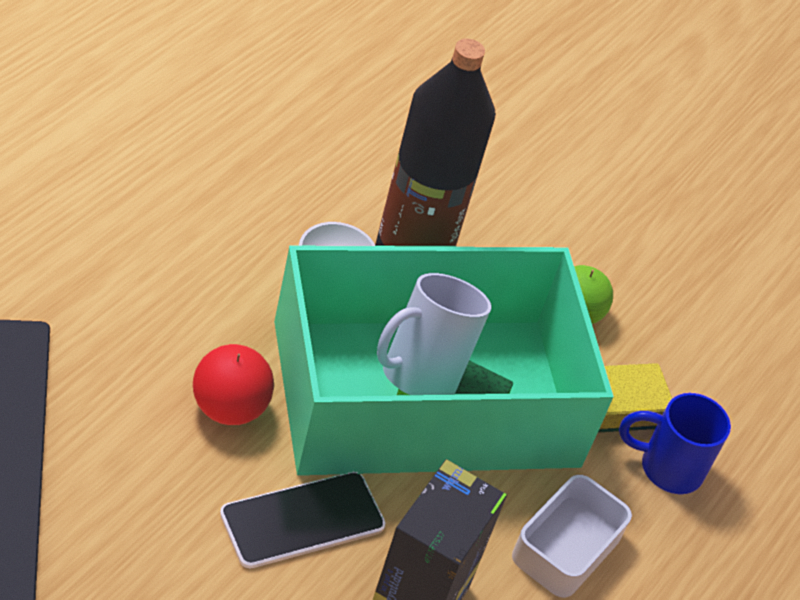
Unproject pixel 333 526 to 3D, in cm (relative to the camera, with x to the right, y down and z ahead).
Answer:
(-6.4, 21.9, 162.0)

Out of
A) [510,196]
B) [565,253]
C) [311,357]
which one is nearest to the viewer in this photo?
[311,357]

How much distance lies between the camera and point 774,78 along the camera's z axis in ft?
7.32

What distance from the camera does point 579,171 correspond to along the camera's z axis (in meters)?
2.04

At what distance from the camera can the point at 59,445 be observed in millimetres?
1634

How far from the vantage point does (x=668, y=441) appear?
1.69 m

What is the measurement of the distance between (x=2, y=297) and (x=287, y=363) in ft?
1.01

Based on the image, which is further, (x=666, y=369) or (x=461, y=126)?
(x=666, y=369)

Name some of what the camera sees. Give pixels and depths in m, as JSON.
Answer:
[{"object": "mug", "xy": [433, 336], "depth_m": 1.636}, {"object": "box", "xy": [441, 538], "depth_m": 1.451}]

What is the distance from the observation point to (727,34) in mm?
2276

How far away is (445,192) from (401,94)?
35.5 centimetres

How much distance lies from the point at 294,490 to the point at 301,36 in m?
0.70

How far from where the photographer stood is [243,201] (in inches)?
74.74

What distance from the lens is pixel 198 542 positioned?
159.0 cm

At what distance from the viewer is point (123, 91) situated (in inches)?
78.00

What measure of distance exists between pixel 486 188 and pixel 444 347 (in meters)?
0.40

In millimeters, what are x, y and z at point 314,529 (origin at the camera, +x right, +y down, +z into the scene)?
(-83, 221, 1614)

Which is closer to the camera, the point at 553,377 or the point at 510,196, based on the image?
the point at 553,377
